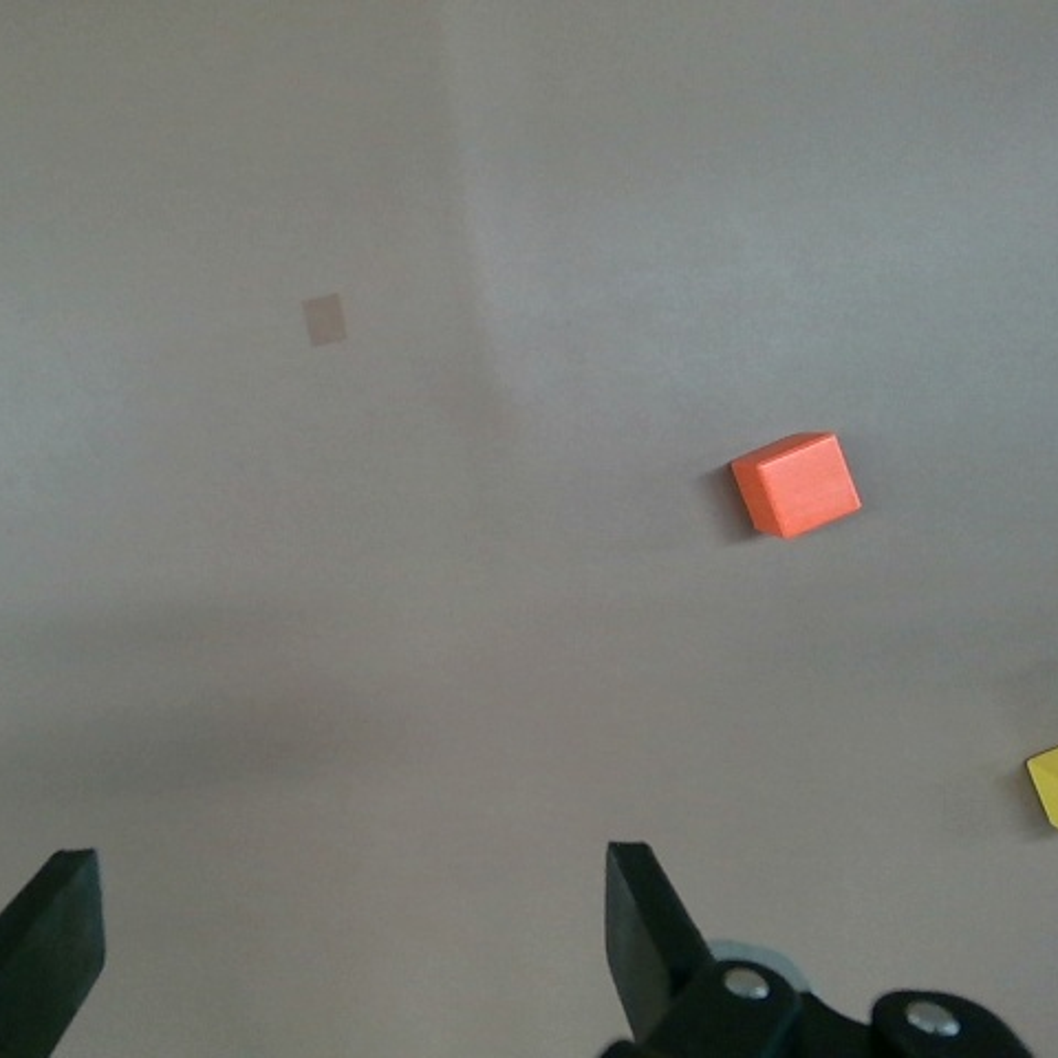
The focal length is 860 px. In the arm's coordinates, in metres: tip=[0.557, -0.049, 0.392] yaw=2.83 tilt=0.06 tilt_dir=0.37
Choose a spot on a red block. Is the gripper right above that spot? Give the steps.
Red block: at (794, 483)
Spot straight below the gripper: (423, 559)
Error right in the picture ≈ 0.222 m
Error up in the picture ≈ 0.046 m
Picture right, in the arm's axes = (cos(yaw), sin(yaw)) = (cos(2.83), sin(2.83)) = (-0.952, 0.307)
Picture up, in the arm's axes = (-sin(yaw), cos(yaw)) = (-0.307, -0.952)
Move = error right · picture right + error up · picture up = 0.222 · (-0.952, 0.307) + 0.046 · (-0.307, -0.952) = (-0.225, 0.024) m
New position = tip + move = (0.557, -0.049) + (-0.225, 0.024) = (0.332, -0.025) m
Length of the move = √((-0.225)² + 0.024²) = 0.226 m
Lined up (within 0.02 m)? 0.226 ≥ 0.02, so no
